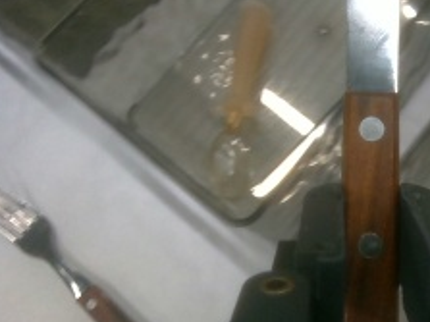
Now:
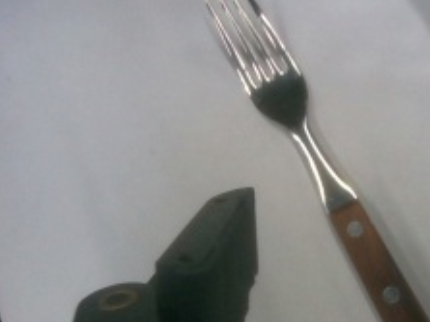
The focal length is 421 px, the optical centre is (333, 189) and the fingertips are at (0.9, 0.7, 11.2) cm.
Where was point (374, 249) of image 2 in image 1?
[106, 310]
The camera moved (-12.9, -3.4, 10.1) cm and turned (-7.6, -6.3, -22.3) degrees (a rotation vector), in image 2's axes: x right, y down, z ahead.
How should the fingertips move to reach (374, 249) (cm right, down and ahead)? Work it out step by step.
Same point in image 1: (106, 310)
Lens distortion: small
With the camera's turn undone = (106, 310) rotated by (7.6, 6.3, 22.3) degrees = (148, 169)
Shift in x = 148 - 374 = -226 px
Pixels from centre = 148 - 333 = -185 px
Depth = (focal length * move right - pixels from centre * move ahead) / shift = (421 * (-12.9) - (-185) * 10.1) / (-226) = (-5430.9 - (-1868.5)) / (-226) = -3562.4 / (-226) = 15.8 cm
Right of the camera = (x - centre x) * depth / focal length = (374 - 333) * 15.8 / 421 = 1.5 cm
Down from the camera = (y - centre y) * depth / focal length = (249 - 189) * 15.8 / 421 = 2.3 cm
Offset = (right, down, depth) - fingertips = (1.5, 2.3, 15.8) - (0.9, 0.7, 11.2) = (0.6, 1.6, 4.6) cm
Between the fingers? no
